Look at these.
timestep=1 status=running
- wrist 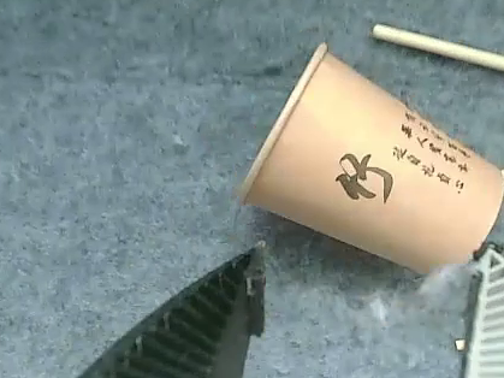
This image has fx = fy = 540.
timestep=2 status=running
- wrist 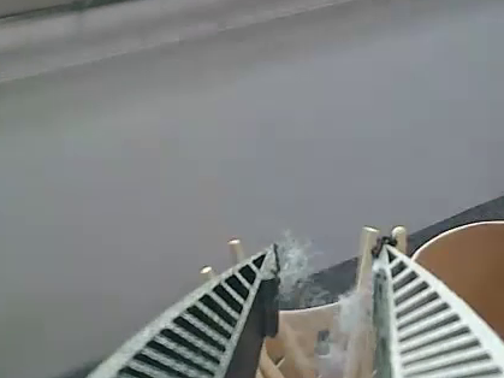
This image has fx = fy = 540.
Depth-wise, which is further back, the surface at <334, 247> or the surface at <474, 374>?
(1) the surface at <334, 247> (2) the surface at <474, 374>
1

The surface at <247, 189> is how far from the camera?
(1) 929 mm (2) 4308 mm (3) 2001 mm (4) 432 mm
4

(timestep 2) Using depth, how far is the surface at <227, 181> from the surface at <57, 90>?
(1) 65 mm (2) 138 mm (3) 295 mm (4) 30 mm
2

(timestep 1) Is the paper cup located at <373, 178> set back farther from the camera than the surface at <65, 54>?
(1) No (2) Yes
1

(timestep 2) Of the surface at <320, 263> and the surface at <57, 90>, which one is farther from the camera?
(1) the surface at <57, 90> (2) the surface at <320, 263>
2

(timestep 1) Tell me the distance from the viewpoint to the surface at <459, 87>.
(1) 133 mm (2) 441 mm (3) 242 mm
3

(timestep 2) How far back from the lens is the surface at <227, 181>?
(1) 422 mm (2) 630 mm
1

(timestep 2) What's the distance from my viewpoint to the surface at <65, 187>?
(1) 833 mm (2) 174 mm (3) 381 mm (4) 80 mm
3

